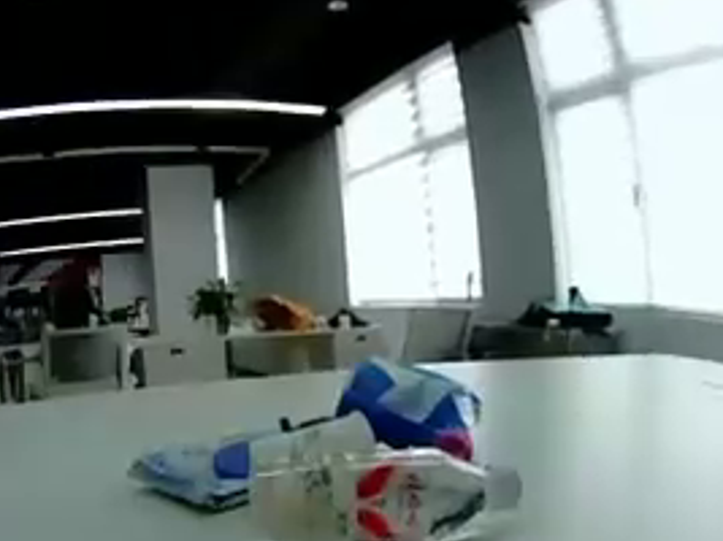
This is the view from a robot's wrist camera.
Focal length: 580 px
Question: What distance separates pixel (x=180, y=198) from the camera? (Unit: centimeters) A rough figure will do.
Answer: Depth: 621 centimeters.

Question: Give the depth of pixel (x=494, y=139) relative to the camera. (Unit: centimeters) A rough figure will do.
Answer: About 374 centimeters.

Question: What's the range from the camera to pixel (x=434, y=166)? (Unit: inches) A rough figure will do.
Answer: Around 176 inches.

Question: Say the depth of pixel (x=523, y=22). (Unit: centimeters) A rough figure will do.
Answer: Pixel (x=523, y=22) sits about 339 centimeters away.

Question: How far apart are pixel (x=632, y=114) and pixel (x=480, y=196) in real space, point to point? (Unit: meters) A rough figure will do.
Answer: Approximately 1.39 meters.

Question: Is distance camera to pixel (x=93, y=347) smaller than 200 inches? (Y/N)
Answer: Y.

